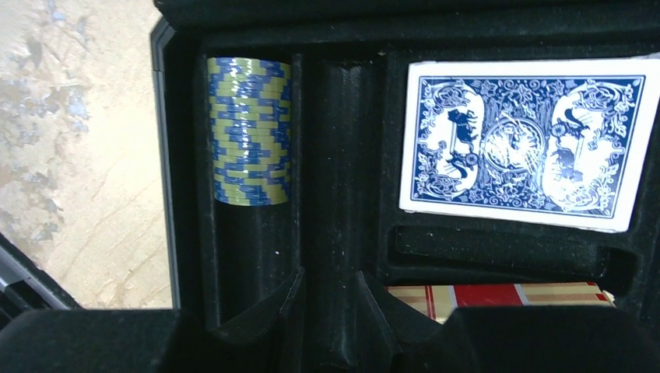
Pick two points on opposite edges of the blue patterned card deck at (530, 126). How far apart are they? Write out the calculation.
True size: about 6.4 cm
Edge pixels: (524, 221), (535, 61)
Size in the image = sqrt((535 - 524)^2 + (221 - 61)^2) = 160 px
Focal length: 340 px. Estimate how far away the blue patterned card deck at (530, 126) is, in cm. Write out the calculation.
Depth = focal length * true size / size in the image = 340 * 6.4 / 160 = 13.6 cm
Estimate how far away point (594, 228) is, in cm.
13.5
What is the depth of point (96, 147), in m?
0.24
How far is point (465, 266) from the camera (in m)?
0.16
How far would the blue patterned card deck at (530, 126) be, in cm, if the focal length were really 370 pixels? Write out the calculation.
Depth = focal length * true size / size in the image = 370 * 6.4 / 160 = 14.8 cm
